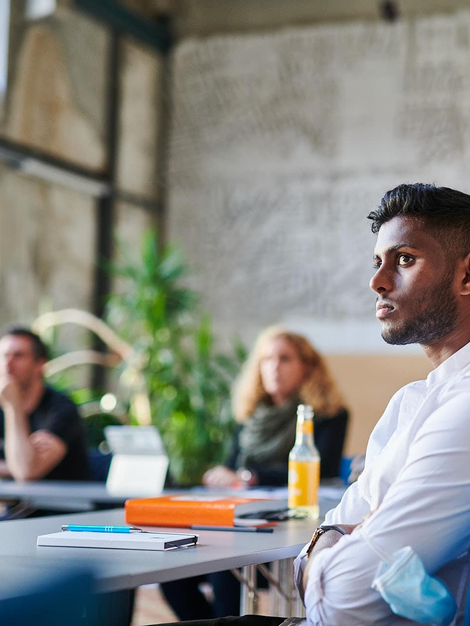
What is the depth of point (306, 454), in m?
2.223
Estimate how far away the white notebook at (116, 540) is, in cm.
152.1
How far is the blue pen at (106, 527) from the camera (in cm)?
158.1
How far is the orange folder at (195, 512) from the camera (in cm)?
180.8
